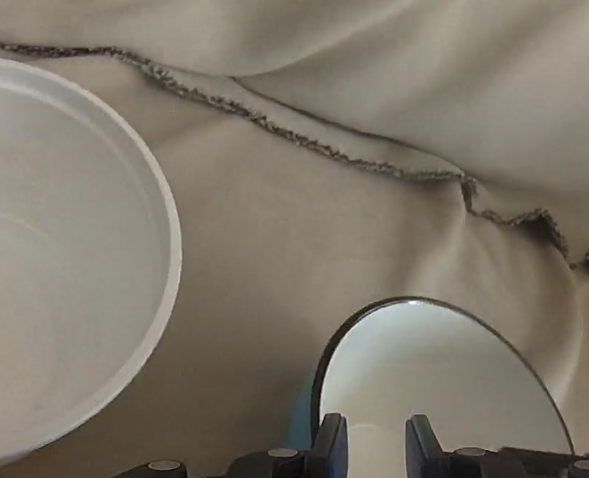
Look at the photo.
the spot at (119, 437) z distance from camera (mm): 193
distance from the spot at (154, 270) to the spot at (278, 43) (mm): 249
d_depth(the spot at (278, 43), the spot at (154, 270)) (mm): 199
